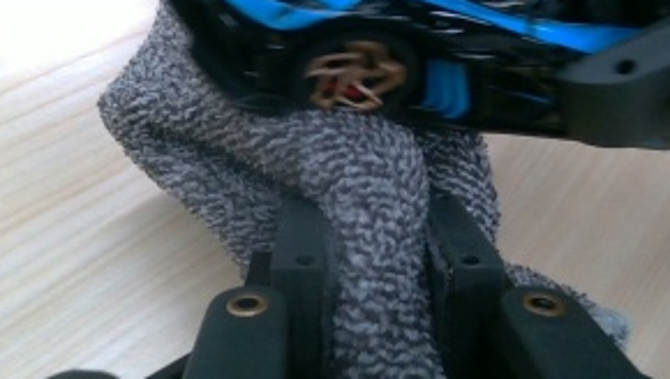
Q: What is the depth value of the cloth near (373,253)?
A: About 80 mm
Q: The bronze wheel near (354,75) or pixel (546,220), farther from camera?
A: Pixel (546,220)
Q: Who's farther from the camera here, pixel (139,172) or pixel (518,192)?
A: Pixel (518,192)
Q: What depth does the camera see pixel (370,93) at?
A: About 98 mm
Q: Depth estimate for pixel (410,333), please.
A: About 76 mm
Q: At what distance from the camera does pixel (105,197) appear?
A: About 166 mm
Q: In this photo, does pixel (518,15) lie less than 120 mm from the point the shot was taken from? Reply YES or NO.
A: YES
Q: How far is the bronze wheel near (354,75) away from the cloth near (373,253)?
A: About 35 mm
